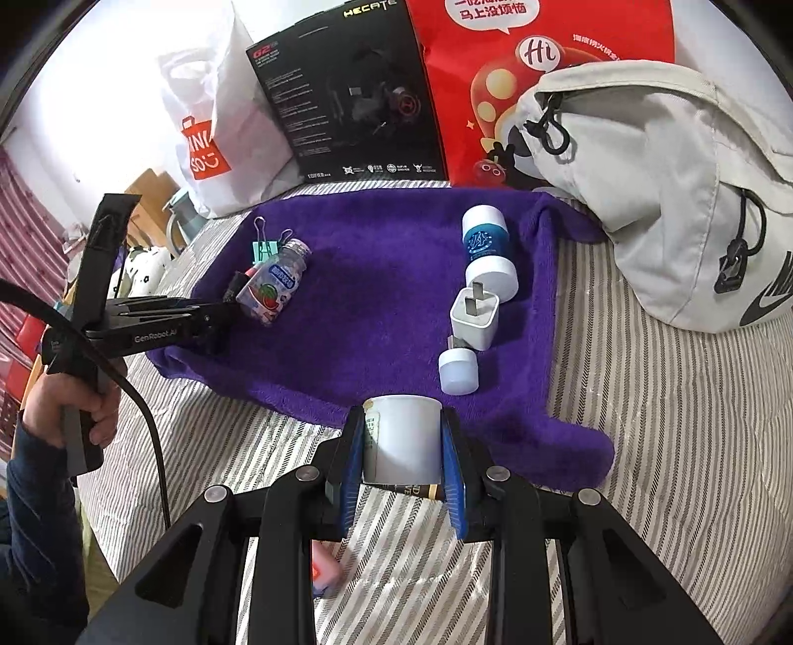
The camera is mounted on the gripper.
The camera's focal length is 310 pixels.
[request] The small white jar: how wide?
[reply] 23 millimetres
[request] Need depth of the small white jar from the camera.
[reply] 171 millimetres
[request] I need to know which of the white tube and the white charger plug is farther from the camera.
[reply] the white charger plug
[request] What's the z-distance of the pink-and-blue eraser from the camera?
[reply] 132 millimetres
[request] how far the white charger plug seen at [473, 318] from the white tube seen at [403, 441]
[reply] 101 millimetres
